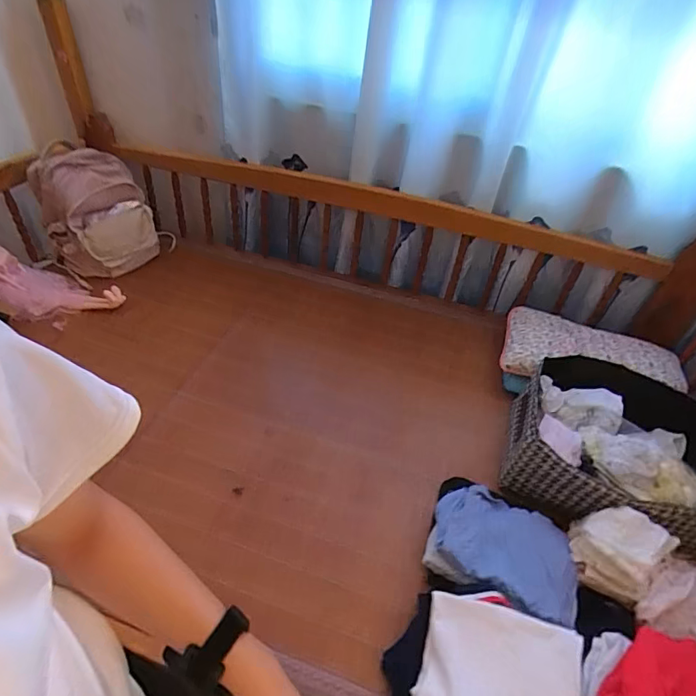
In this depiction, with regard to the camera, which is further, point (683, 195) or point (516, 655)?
point (683, 195)

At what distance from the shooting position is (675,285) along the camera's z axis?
129.4cm

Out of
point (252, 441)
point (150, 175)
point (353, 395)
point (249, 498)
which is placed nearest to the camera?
point (249, 498)

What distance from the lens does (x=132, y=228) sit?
143.0 cm

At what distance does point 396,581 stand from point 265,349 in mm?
716

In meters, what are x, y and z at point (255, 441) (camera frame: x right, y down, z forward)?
(-0.220, 0.222, 1.088)

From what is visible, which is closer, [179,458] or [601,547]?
[601,547]

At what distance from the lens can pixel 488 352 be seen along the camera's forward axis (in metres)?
1.371

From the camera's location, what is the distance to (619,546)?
0.802m

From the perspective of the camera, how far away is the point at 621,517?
0.833 metres

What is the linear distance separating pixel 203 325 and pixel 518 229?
3.157ft

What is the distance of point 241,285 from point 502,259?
2.708 ft

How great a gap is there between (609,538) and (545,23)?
116.6 cm

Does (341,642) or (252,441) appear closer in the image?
(341,642)

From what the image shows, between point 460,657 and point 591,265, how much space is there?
109.3 centimetres

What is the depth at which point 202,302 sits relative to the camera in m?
1.409

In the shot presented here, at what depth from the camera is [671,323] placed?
1354 mm

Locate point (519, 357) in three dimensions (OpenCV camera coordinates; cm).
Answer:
(45.4, 2.6, 121.1)

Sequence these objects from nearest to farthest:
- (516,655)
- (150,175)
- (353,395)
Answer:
(516,655)
(353,395)
(150,175)

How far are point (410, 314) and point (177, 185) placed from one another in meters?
0.913

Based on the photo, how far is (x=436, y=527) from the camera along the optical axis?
0.894 m

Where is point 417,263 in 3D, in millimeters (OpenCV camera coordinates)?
(231, -285, 1528)

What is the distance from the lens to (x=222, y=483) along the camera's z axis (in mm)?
993
